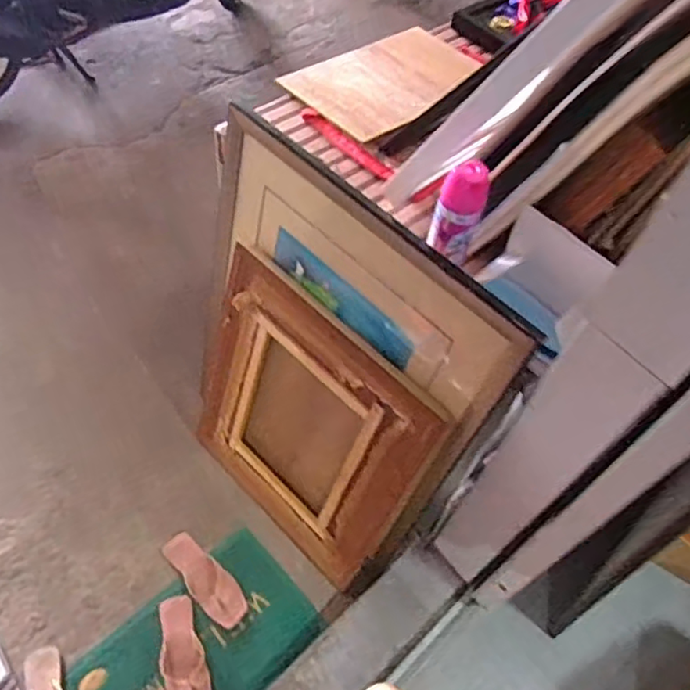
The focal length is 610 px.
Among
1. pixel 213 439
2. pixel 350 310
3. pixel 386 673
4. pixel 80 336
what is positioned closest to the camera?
pixel 350 310

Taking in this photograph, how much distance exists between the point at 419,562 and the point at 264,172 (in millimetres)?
933

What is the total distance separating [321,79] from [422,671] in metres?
1.309

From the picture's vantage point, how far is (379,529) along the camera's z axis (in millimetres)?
1303

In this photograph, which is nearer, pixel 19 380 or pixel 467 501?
pixel 467 501

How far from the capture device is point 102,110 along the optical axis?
2.415 metres

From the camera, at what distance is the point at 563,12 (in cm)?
73.0

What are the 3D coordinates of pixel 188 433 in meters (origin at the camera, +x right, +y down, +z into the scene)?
(-0.427, 0.241, 1.676)

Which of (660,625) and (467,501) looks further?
(660,625)

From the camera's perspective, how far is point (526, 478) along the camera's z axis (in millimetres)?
1067

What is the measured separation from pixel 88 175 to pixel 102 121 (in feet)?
1.329

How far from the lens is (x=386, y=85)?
51.00 inches

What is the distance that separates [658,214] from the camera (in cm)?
62.6

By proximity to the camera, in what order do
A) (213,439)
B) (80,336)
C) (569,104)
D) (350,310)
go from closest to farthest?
(569,104) → (350,310) → (213,439) → (80,336)

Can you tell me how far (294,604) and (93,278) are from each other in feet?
3.733

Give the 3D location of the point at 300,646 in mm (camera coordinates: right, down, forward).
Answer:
(-102, 681, 1383)

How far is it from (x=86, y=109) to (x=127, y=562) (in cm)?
178.8

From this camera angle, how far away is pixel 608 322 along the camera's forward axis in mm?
713

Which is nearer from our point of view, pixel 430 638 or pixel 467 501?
pixel 467 501

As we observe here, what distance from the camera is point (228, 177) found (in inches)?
47.34

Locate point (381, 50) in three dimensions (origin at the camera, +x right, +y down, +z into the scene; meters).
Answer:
(0.083, -0.673, 1.400)

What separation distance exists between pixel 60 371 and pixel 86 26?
1.468 m

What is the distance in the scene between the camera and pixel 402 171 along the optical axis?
1036 millimetres
